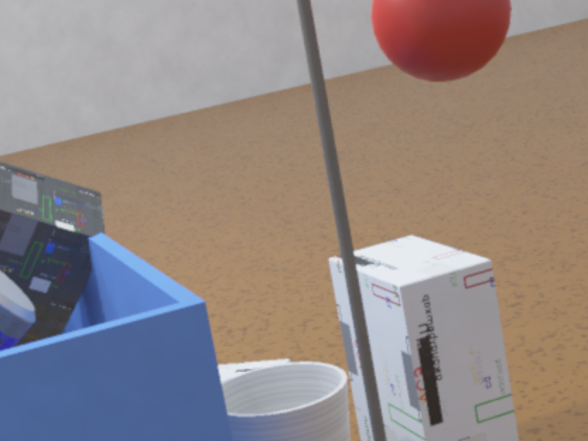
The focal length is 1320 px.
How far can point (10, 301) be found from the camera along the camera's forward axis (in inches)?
25.83

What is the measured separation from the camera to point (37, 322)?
856 millimetres

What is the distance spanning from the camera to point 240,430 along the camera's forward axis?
30.88 inches

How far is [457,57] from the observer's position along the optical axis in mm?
628

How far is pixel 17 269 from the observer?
83.0 centimetres

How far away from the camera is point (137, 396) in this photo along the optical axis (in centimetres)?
62.9

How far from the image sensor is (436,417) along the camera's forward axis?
0.835 metres
